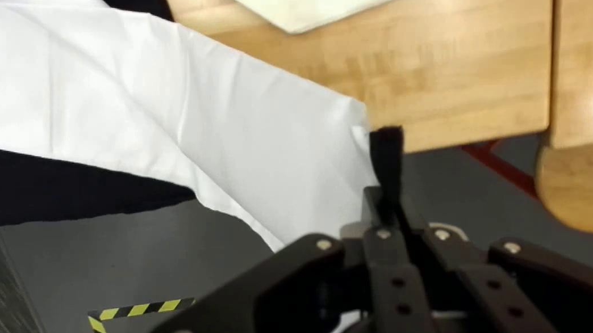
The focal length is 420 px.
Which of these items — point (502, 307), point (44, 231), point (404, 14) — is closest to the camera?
point (502, 307)

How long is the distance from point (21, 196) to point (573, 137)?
0.69 m

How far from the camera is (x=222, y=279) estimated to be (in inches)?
65.27

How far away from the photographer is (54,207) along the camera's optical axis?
0.55 metres

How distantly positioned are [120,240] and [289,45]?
1.39 metres

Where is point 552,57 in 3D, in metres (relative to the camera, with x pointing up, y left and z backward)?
(0.125, -0.292, -0.465)

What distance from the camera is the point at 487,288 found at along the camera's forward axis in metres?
0.09

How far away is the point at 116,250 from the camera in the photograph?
64.17 inches

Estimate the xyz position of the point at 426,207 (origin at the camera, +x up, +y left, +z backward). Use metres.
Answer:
(-0.155, -0.487, -1.531)

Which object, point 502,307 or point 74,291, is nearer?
point 502,307

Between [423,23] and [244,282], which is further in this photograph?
[423,23]

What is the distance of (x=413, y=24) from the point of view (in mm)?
450

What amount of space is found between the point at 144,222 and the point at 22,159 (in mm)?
1107

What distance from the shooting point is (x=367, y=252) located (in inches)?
4.58

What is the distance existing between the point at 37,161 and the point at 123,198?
0.11m

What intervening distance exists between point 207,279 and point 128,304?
35.1cm

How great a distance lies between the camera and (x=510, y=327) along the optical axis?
0.08m

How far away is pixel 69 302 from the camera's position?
1.72m

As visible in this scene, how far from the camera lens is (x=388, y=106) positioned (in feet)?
1.59

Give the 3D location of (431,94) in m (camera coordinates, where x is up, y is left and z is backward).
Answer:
(0.084, -0.156, -0.477)

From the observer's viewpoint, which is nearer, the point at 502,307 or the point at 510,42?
the point at 502,307

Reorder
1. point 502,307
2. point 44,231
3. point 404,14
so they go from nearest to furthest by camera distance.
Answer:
1. point 502,307
2. point 404,14
3. point 44,231

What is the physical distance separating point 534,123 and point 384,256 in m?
0.46
